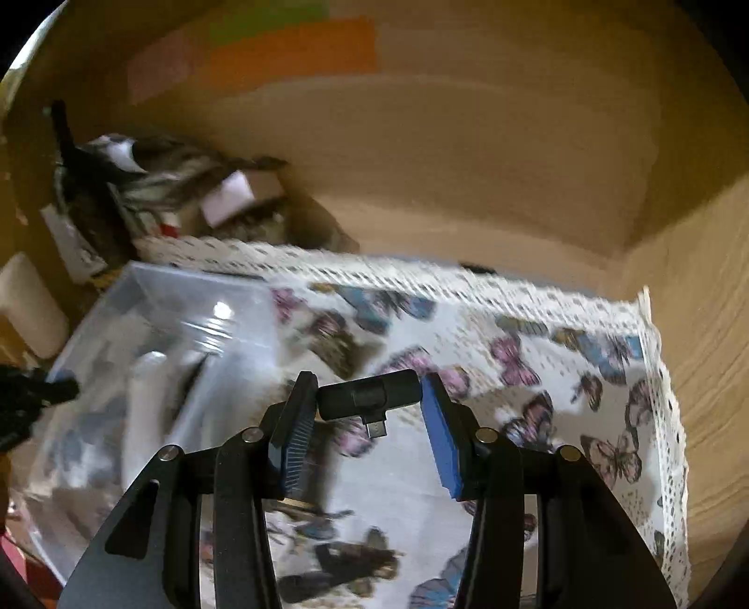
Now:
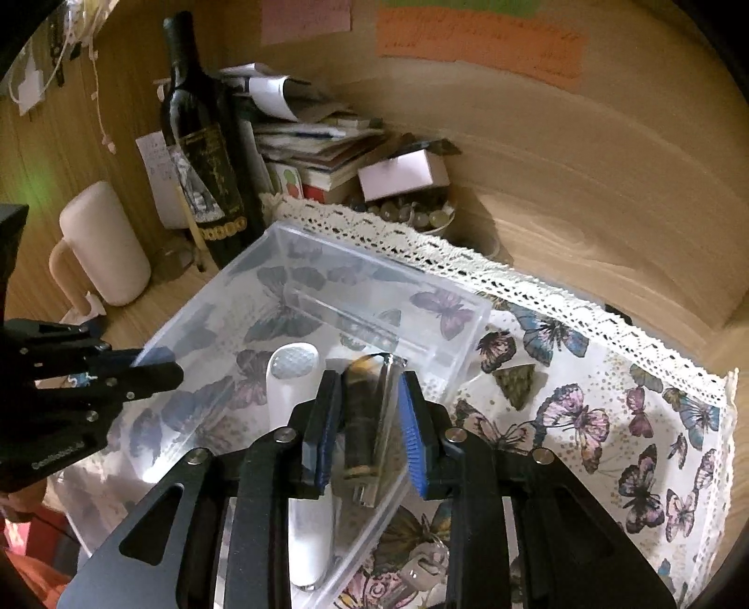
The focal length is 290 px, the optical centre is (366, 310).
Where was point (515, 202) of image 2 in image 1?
[345, 193]
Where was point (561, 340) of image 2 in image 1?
[400, 308]
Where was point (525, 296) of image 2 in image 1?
[356, 276]
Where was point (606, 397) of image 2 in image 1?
[462, 353]
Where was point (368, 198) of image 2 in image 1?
[212, 224]
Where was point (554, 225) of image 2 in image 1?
[388, 203]
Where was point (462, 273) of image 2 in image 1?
[292, 268]
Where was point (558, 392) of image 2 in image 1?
[395, 358]
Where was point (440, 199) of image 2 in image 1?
[273, 209]
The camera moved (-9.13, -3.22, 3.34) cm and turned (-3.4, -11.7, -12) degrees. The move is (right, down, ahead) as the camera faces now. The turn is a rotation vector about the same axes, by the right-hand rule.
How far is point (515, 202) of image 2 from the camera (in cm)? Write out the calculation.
In image 1: (345, 193)
Lens distortion: too large to triangulate
Depth ≈ 26.9 cm
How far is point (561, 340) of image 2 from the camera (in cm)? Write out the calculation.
In image 1: (400, 308)
Lens distortion: too large to triangulate
Depth ≈ 21.7 cm
